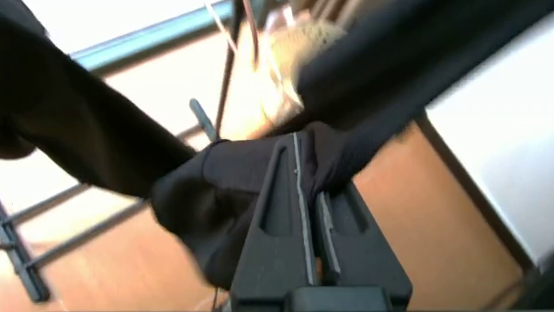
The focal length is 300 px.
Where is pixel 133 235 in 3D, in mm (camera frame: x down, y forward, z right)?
(280, 1053, -506)

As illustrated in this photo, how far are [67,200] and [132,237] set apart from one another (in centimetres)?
26.4

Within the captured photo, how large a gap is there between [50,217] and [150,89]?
58.0 centimetres

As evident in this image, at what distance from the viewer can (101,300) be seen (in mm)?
976

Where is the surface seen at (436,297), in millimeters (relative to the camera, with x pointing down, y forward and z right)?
(583, 1200, 659)

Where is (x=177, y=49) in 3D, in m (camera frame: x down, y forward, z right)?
(-0.463, 1.296, -0.429)

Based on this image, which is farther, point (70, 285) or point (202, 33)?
point (202, 33)

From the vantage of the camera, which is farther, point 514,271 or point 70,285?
point 514,271

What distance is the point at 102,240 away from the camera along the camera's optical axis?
1.027m

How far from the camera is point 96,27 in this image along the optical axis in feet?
3.777

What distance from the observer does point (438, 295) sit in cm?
120.5

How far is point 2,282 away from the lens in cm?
93.5

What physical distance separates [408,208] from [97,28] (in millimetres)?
1474

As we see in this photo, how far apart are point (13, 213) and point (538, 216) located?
1.924 meters

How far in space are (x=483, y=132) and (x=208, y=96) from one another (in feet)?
3.700

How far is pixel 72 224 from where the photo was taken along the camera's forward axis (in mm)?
1026

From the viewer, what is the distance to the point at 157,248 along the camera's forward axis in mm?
1060

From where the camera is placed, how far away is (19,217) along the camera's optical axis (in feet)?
3.260

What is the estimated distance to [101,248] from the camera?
1.019m

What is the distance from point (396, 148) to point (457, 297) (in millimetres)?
681
